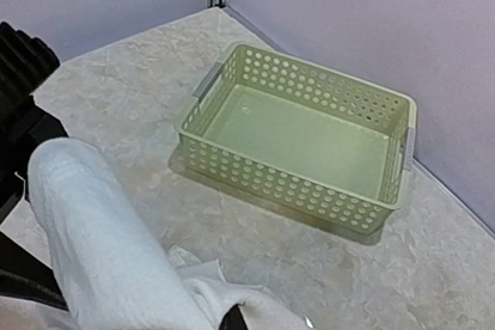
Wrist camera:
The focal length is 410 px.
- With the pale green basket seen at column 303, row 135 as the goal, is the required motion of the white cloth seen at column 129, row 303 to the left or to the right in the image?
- right
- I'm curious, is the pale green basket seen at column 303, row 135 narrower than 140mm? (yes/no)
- no
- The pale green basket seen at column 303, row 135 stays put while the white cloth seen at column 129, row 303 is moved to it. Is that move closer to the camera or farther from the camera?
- farther
